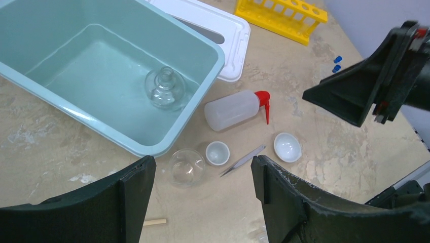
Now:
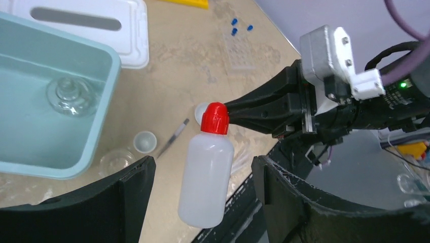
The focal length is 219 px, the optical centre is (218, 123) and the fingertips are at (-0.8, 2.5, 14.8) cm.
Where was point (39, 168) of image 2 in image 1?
[124, 137]
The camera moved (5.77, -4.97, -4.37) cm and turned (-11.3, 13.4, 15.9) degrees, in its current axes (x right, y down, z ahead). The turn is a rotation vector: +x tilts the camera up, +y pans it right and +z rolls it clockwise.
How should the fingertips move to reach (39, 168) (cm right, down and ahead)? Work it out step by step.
Same point in image 1: (124, 137)
Lens distortion: small
Corrected for the turn = (124, 137) rotated by (11.3, -13.4, -15.9) degrees = (59, 129)
Parallax in y = 129 − 168 = -39 px
Pixels from centre = 129 − 123 = 6 px
Depth = (focal length × move down − pixels from centre × move ahead) ÷ parallax = (219 × (-4.97) − 6 × (-4.37)) ÷ (-39) = (-1088.43 − (-26.22)) ÷ (-39) = -1062.21 ÷ (-39) = 27.2 cm
Right of the camera ≈ -22.6 cm
Down from the camera ≈ 5.6 cm
Offset = (right, down, depth) − fingertips = (-22.6, 5.6, 27.2) − (-0.8, 2.5, 14.8) = (-21.8, 3.1, 12.4) cm
Between the fingers? no
